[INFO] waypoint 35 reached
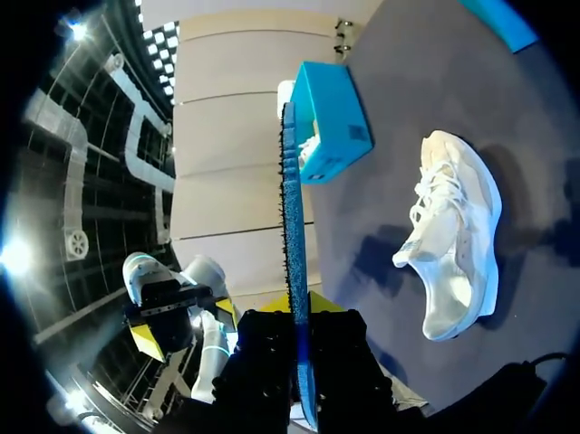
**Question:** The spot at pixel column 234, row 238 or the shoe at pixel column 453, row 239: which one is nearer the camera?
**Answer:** the shoe at pixel column 453, row 239

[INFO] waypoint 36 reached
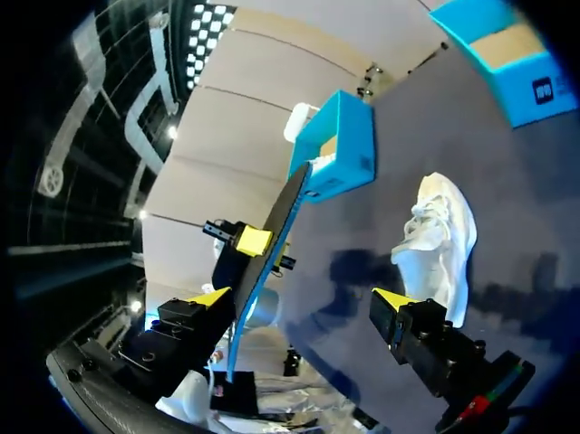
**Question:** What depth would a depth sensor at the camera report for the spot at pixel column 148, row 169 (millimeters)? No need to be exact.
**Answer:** about 4319 mm

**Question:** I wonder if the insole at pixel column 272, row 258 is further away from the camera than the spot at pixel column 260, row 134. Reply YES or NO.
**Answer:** NO

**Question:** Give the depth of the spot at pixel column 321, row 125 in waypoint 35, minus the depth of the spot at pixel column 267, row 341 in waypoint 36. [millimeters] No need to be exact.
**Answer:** -1524 mm

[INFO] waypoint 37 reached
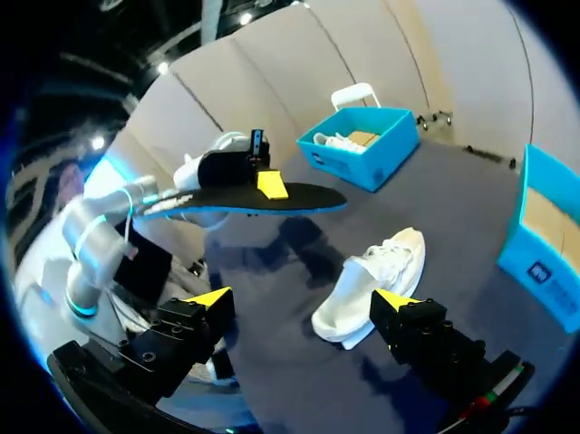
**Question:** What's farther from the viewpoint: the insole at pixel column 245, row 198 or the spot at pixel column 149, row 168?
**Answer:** the spot at pixel column 149, row 168

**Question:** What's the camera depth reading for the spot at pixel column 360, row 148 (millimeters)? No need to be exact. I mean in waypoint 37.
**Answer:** about 576 mm

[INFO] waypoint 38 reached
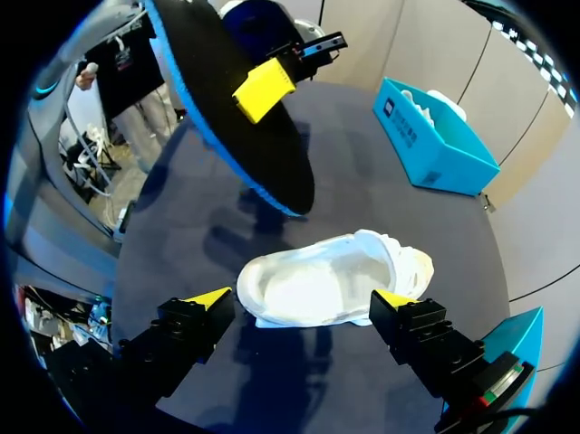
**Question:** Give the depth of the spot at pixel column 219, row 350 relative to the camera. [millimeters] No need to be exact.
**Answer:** about 210 mm

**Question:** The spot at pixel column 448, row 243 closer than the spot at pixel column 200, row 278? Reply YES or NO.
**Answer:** NO

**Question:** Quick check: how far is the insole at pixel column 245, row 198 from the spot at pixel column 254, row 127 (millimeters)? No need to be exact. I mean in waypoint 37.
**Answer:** about 1645 mm

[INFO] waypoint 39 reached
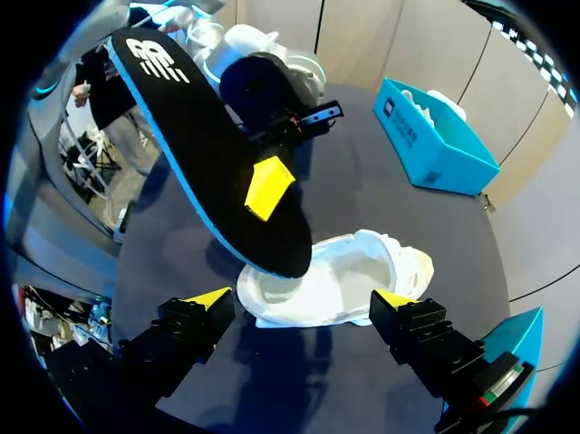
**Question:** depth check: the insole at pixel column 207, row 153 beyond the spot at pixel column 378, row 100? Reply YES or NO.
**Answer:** NO

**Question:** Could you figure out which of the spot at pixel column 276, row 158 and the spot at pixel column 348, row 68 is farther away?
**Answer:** the spot at pixel column 348, row 68

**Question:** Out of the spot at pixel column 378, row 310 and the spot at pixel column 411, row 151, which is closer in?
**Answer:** the spot at pixel column 378, row 310

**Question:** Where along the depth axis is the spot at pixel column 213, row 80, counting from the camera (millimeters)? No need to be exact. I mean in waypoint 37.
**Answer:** about 1144 mm

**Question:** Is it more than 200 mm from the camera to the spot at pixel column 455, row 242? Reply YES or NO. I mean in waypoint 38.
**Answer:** YES

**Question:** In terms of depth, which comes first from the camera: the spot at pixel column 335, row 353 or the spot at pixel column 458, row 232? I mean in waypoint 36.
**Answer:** the spot at pixel column 458, row 232

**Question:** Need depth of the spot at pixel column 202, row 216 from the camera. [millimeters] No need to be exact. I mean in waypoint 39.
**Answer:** about 85 mm

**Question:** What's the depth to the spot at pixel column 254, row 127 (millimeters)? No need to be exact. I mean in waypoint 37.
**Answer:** about 1551 mm

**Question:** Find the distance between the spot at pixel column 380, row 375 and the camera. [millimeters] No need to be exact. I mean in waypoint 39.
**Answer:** about 207 mm

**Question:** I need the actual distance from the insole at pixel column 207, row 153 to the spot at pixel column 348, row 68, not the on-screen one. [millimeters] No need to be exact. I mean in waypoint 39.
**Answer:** about 1713 mm

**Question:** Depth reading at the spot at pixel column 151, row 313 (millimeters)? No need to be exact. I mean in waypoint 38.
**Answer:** about 213 mm

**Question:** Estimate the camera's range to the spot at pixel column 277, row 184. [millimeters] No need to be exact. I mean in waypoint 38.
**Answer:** about 103 mm

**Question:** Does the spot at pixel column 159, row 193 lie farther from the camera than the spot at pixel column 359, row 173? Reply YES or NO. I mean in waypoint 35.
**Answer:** YES

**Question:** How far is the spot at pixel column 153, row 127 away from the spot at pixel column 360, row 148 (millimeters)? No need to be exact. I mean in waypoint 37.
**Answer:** about 1770 mm

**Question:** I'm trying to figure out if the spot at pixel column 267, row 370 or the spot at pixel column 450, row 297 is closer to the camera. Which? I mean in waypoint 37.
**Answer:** the spot at pixel column 450, row 297

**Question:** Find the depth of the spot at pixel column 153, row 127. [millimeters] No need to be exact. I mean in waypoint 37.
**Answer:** about 1176 mm

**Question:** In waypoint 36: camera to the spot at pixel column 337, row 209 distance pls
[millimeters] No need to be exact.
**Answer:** about 659 mm

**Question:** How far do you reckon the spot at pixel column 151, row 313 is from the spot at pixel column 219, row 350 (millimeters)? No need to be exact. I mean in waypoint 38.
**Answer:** about 134 mm

